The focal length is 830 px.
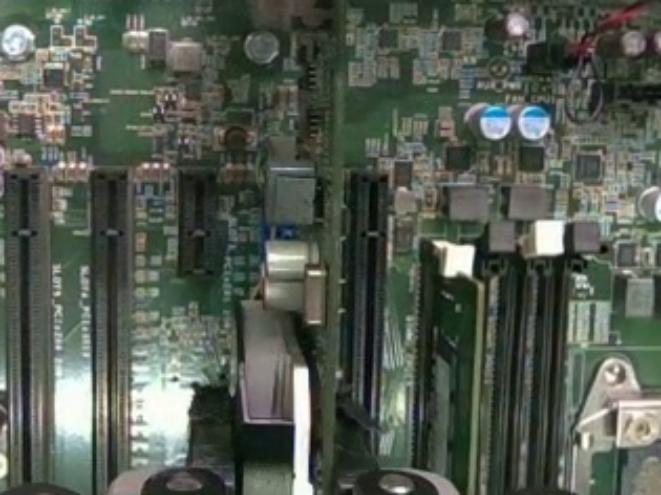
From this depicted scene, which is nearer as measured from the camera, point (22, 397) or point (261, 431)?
point (261, 431)

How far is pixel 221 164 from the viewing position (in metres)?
0.199

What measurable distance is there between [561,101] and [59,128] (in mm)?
124

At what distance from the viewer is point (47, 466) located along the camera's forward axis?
203 mm

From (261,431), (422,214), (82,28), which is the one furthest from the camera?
(422,214)

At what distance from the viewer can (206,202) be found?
198 millimetres

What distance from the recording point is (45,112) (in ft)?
0.620

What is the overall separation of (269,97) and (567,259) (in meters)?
0.084

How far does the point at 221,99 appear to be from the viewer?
0.196 metres

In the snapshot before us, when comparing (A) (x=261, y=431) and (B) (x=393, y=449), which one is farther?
(B) (x=393, y=449)

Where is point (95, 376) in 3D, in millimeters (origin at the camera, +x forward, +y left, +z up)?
(202, 58, -32)

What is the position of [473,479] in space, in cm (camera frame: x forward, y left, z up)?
(21.0, -3.4, -5.5)

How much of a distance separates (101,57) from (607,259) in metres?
0.136

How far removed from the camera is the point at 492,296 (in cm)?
21.5

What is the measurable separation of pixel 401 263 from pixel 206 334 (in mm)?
51

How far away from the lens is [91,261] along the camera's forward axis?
197mm

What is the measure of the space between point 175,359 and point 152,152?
0.170 ft

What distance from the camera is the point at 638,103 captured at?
0.212 metres

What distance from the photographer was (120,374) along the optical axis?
203 millimetres

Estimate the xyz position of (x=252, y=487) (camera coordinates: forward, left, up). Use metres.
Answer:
(0.134, 0.013, -0.038)

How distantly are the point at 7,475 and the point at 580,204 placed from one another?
0.518ft

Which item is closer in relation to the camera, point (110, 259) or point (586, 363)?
point (110, 259)

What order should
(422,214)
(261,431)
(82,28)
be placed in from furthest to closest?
(422,214)
(82,28)
(261,431)
